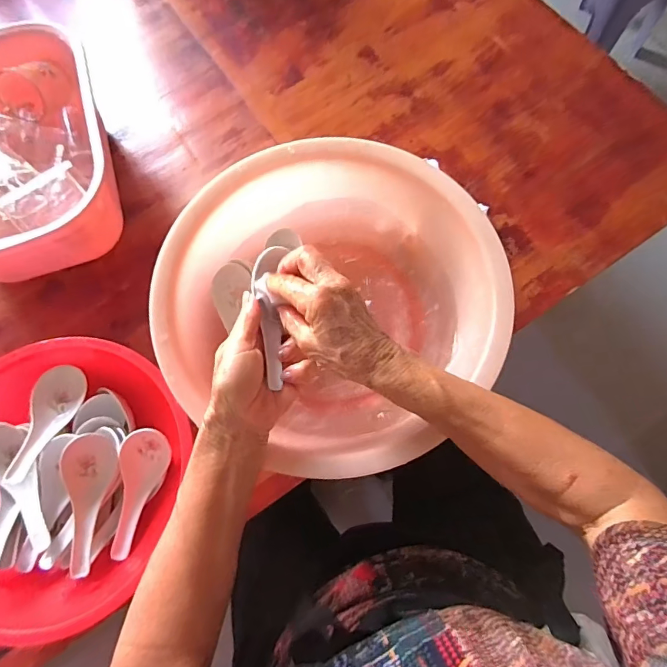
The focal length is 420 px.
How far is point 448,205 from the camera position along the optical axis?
0.43m

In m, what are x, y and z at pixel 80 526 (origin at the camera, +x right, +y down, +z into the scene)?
(-0.232, 0.178, 0.390)

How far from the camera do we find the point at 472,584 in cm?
42.0

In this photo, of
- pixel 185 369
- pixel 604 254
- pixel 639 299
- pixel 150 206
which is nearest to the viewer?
pixel 185 369

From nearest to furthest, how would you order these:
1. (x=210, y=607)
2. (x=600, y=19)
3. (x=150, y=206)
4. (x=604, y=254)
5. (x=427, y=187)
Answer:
(x=210, y=607) < (x=427, y=187) < (x=604, y=254) < (x=150, y=206) < (x=600, y=19)

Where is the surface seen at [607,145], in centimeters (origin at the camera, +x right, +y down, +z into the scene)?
(36.0, -24.7, 55.7)

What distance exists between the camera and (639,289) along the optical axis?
147.2 cm

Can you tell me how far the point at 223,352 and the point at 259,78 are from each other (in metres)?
0.47

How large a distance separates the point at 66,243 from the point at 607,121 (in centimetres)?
68.7

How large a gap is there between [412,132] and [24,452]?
1.874 ft

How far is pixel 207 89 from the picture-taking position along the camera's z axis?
60.5cm

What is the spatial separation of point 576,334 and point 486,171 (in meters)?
1.29

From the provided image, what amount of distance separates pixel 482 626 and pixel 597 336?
60.30 inches

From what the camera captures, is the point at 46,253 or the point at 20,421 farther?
the point at 46,253

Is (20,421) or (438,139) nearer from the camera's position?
(20,421)

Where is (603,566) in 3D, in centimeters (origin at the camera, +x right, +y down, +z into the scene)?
(16.2, 14.0, 25.5)

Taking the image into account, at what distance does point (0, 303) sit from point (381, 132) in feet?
1.72

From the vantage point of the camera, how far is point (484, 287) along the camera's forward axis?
40.4 cm

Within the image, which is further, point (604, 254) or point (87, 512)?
point (604, 254)

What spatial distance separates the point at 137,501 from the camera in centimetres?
41.6

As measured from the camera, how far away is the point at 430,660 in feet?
0.90

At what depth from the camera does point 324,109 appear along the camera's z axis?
0.59 metres

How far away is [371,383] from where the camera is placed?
1.036 feet
